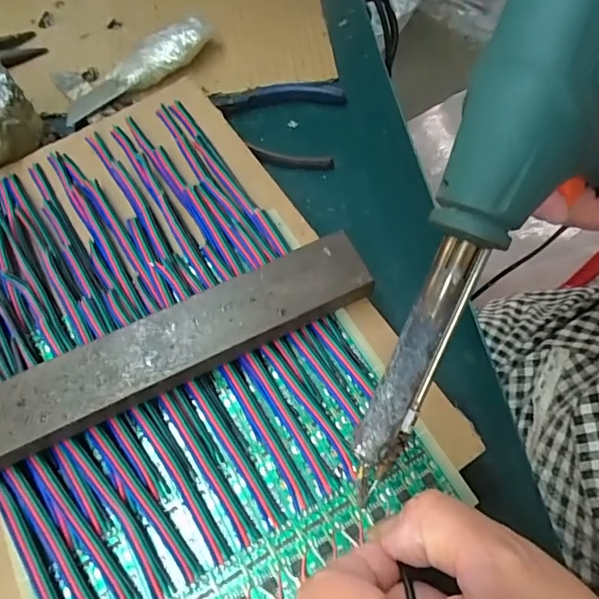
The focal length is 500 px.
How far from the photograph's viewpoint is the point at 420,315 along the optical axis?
6.67 inches

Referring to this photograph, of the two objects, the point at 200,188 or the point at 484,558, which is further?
the point at 200,188

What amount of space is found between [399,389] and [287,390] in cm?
6.1

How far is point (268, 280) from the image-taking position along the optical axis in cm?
21.8

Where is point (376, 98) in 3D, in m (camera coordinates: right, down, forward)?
(0.052, -0.137, 0.341)

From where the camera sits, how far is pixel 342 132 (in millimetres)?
334

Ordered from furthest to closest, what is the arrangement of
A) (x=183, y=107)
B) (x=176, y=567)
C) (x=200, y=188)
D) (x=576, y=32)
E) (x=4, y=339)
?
(x=183, y=107), (x=200, y=188), (x=4, y=339), (x=176, y=567), (x=576, y=32)

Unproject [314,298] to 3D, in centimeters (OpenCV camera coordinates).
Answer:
(0.6, -0.1, 21.3)

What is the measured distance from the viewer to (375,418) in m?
0.175

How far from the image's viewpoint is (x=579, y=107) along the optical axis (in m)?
0.146

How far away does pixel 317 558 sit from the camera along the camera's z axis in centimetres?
19.1

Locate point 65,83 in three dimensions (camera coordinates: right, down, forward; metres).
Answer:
(-0.165, -0.152, 0.352)

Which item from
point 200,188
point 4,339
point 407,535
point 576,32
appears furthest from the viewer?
point 200,188

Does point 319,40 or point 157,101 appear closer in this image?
point 157,101

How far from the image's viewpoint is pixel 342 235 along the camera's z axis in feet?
0.736

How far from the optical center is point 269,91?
340 mm

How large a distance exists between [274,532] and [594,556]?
160 mm

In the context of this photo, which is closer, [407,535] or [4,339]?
[407,535]

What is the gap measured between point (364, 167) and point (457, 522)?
0.724 ft

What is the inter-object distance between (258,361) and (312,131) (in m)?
0.183

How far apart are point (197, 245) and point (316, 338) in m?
0.077

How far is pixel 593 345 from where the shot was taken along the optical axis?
32.1cm

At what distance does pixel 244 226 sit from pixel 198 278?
34mm
